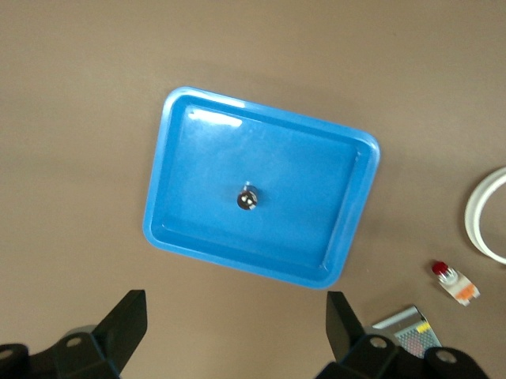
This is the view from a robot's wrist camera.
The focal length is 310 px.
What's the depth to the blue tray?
49.8 centimetres
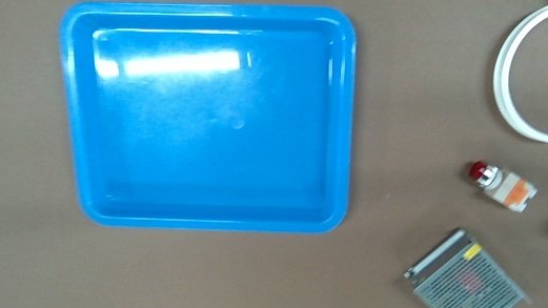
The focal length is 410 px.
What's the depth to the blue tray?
50.4 centimetres
